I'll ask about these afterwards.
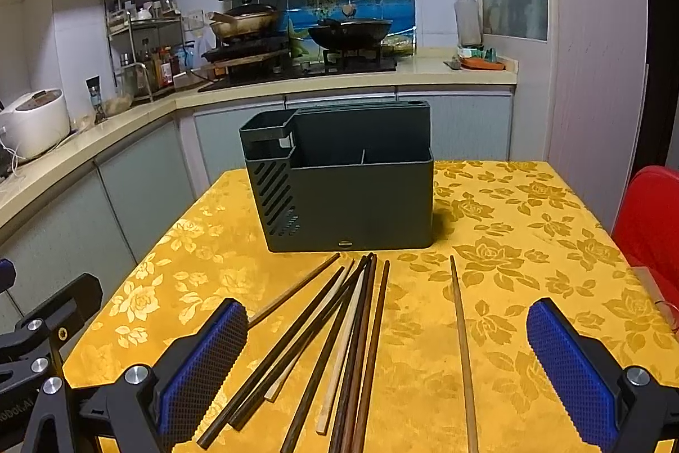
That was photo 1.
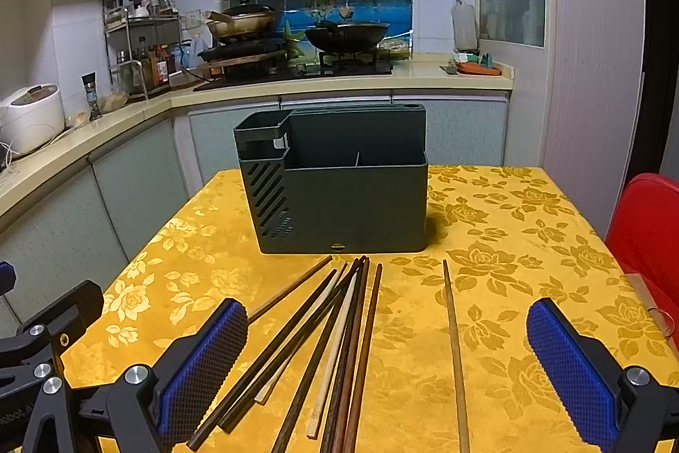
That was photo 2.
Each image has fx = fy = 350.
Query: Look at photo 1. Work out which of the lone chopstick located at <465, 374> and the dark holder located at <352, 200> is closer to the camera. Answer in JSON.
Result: {"answer": "lone chopstick"}
